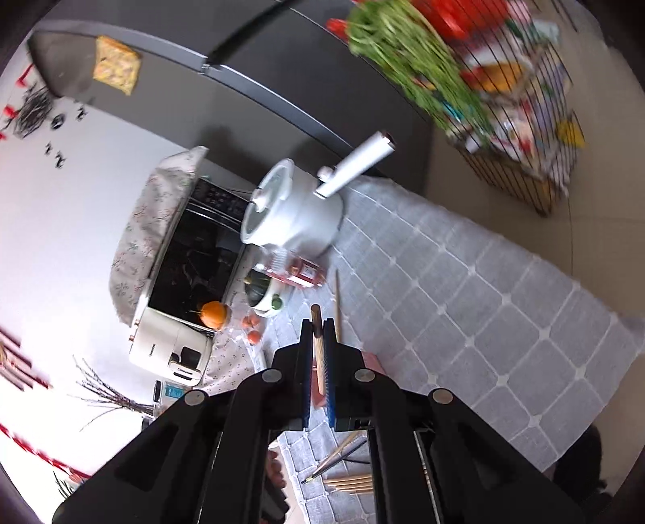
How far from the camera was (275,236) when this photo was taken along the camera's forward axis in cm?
55.0

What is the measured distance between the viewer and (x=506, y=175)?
0.424 metres

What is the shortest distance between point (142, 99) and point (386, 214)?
912mm

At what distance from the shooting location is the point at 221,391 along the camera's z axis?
0.799 metres

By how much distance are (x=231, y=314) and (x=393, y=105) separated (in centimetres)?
88.2

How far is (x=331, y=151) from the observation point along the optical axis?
67.2 cm

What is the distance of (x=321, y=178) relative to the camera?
51.7 centimetres

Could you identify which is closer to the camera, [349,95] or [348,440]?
[348,440]

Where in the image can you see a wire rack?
[504,100]

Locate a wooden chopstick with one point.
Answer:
(317,342)

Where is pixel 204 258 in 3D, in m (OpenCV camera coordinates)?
(-0.361, -0.027, 0.735)

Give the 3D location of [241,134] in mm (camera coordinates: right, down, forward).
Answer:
(-251, -437, 709)

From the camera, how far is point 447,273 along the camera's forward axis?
0.331 m

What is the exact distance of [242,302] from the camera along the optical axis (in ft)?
2.454

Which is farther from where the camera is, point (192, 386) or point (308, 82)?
point (192, 386)

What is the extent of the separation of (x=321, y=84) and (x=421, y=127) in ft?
1.528

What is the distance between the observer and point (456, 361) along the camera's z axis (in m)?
0.268

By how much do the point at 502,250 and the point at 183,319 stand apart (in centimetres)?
82.7

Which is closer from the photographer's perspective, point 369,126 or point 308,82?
point 308,82
